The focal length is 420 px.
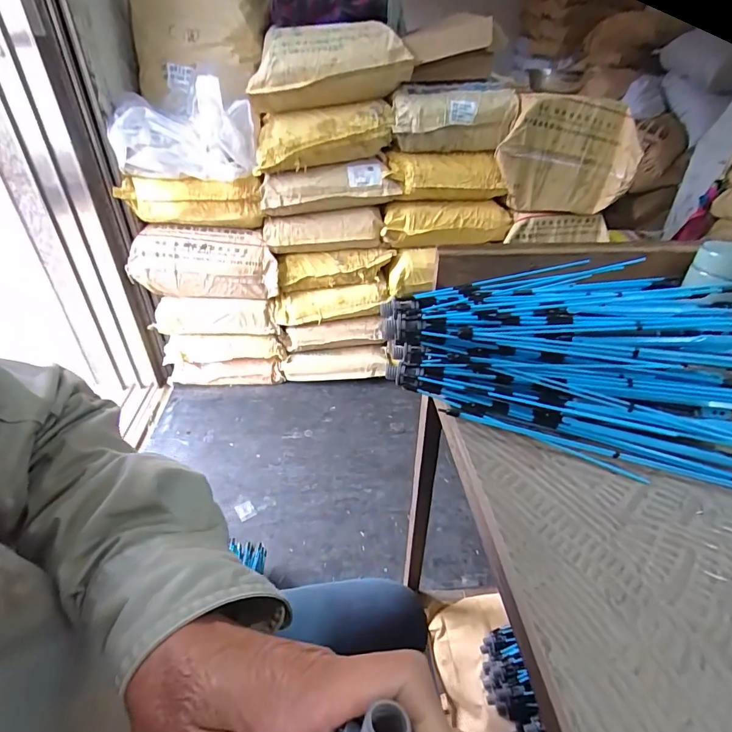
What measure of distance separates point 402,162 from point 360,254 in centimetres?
31.4

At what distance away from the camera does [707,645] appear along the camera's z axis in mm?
239

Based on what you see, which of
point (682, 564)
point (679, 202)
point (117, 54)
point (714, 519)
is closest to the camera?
point (682, 564)

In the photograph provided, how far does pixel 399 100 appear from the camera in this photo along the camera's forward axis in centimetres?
116.8

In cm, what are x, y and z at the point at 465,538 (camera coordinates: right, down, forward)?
(26.2, 45.5, 110.4)

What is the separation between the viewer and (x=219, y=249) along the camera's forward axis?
1349 millimetres

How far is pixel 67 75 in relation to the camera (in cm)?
108.5

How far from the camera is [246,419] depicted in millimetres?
1473

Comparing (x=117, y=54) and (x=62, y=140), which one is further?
(x=117, y=54)

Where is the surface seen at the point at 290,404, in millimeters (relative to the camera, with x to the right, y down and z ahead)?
(-274, 139, 1529)

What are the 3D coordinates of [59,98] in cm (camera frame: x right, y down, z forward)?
(-79.7, -69.6, 109.2)

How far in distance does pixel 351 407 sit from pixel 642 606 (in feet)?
4.200

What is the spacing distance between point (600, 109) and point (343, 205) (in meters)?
0.789

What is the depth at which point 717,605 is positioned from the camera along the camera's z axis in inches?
10.11

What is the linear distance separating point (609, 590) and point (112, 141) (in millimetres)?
1430

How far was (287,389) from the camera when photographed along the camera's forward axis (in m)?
1.583

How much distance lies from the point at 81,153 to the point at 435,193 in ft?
3.396

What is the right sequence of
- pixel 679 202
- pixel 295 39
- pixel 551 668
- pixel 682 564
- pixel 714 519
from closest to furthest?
pixel 551 668 < pixel 682 564 < pixel 714 519 < pixel 295 39 < pixel 679 202

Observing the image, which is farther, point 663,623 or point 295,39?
point 295,39

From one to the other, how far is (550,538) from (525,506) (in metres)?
0.027

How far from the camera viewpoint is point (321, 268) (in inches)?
56.11

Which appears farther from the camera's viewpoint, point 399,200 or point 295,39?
point 399,200

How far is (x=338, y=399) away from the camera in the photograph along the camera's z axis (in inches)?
60.45
